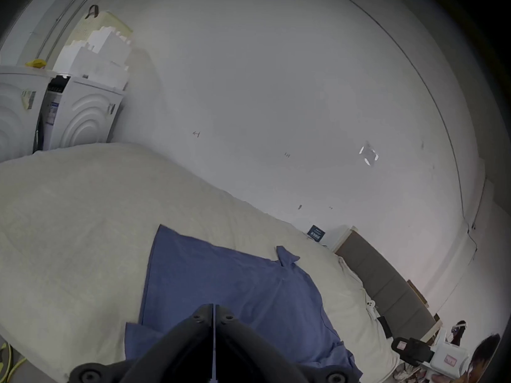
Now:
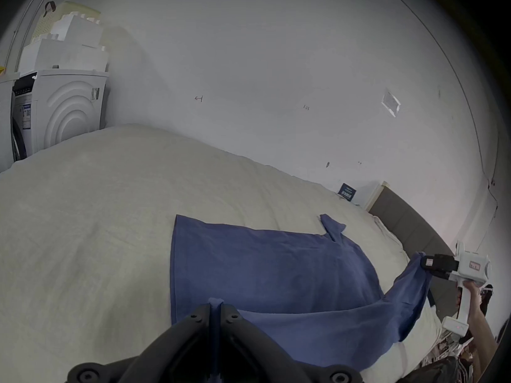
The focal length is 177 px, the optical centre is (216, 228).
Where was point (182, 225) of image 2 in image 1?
[163, 232]
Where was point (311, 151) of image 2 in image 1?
[286, 194]
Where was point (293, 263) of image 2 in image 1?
[239, 273]
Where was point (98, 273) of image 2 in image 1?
[102, 247]
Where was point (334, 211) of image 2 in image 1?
[294, 245]
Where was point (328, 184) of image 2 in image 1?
[299, 225]
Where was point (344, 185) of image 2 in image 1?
[314, 227]
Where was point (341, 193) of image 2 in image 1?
[310, 233]
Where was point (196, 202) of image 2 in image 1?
[175, 219]
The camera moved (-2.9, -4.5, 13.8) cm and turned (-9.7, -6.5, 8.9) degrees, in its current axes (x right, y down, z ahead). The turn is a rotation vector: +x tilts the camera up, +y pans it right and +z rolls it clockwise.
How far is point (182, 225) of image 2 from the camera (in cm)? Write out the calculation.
Same point in image 1: (163, 232)
Lens distortion: small
Without the rotation = (163, 232) rotated by (9.7, 6.5, -8.9) degrees = (183, 209)
Disparity in y = 209 − 225 = -16 px
Pixels from centre = 209 − 228 = -19 px
Depth = (focal length × move down − pixels from centre × move ahead) ÷ disparity = (177 × (-4.5) − (-19) × 13.8) ÷ (-16) = (-796.5 − (-262.2)) ÷ (-16) = -534.3 ÷ (-16) = 33.4 cm
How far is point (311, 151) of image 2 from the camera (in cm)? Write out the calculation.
Same point in image 1: (286, 194)
Lens distortion: too large to triangulate
Depth by eye ≈ 103.2 cm
